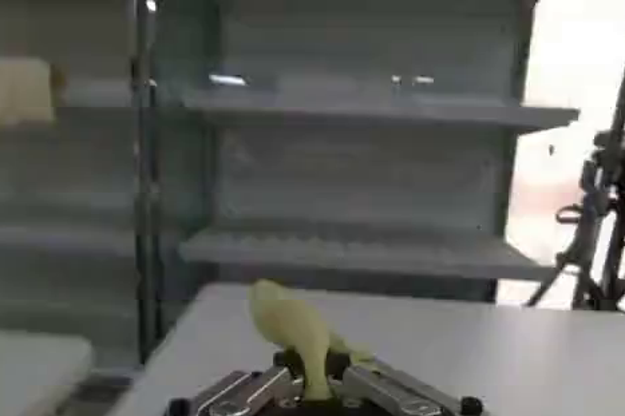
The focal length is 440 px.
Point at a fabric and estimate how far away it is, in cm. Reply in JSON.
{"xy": [14, 98], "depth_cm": 104.2}
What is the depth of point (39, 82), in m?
1.032
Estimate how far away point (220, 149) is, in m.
1.395
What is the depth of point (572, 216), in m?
1.316
